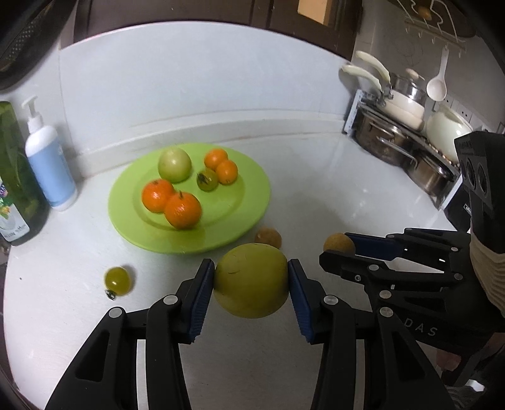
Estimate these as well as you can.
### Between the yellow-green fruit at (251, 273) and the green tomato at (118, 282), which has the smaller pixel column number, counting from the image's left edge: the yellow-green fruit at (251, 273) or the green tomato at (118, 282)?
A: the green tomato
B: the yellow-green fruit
A

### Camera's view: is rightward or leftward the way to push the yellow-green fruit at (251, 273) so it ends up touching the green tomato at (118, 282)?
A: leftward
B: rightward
A

